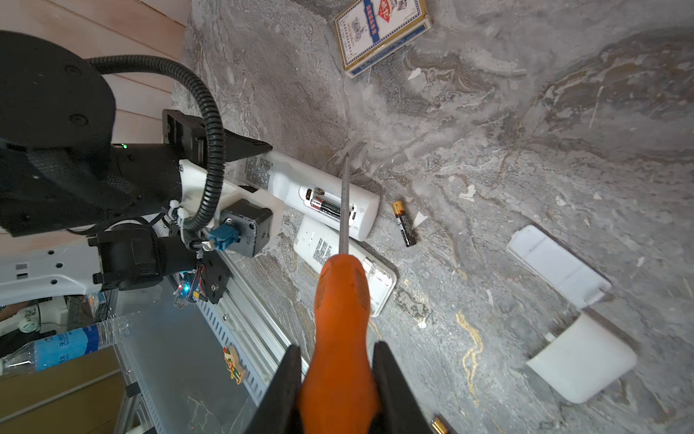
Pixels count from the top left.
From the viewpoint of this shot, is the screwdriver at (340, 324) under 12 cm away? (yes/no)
Yes
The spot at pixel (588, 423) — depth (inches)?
About 7.7 in
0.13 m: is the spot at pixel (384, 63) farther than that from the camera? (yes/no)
Yes
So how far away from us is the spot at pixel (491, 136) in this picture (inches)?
About 8.6 in
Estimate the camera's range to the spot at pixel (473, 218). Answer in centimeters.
About 22.7 cm
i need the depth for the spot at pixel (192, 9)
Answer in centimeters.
About 45.4 cm
